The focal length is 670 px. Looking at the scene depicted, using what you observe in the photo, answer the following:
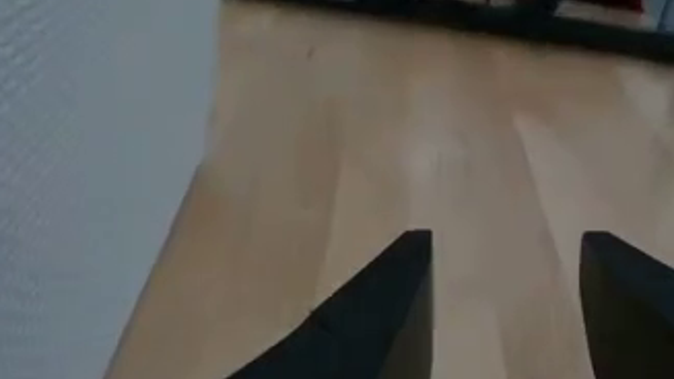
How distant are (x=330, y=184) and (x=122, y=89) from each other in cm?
19.8

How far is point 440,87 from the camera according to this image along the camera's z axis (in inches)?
22.02

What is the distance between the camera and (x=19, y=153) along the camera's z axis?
6.24 inches

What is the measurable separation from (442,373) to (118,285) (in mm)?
137

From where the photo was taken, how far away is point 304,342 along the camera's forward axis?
7.1cm

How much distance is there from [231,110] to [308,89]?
0.070 metres

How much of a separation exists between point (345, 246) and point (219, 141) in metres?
0.128

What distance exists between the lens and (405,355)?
0.245 feet

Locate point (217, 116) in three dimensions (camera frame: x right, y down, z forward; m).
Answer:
(-0.079, -0.051, 0.473)

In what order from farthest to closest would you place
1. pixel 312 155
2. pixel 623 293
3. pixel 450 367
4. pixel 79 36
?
pixel 312 155
pixel 450 367
pixel 79 36
pixel 623 293

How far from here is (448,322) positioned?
319 mm

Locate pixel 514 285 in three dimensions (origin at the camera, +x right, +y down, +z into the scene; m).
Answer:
(0.094, 0.050, 0.345)

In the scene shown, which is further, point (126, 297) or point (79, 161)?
point (126, 297)

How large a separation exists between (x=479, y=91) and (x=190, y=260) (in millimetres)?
314

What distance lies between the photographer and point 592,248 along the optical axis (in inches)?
3.87

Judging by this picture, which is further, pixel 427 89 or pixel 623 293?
pixel 427 89

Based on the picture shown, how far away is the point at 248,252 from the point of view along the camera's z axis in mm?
351

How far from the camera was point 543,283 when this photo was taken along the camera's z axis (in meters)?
0.348

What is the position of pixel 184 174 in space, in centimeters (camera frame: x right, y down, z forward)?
(-7.9, -0.9, 37.6)

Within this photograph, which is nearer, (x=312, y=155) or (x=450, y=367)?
(x=450, y=367)

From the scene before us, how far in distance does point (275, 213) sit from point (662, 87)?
448mm

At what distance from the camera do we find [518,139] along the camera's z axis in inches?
19.29

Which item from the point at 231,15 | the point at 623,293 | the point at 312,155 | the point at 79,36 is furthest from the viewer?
the point at 231,15
